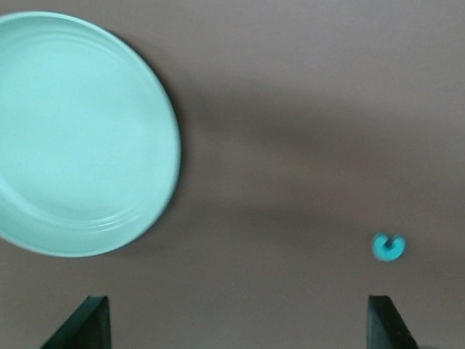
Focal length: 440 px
The arm's lateral step to align the jaws with the green plate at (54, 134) is 16.7 cm left.
The camera's distance to the green plate comes out to 36.1 cm.
In my own camera frame, to point at the green plate I have to go up.
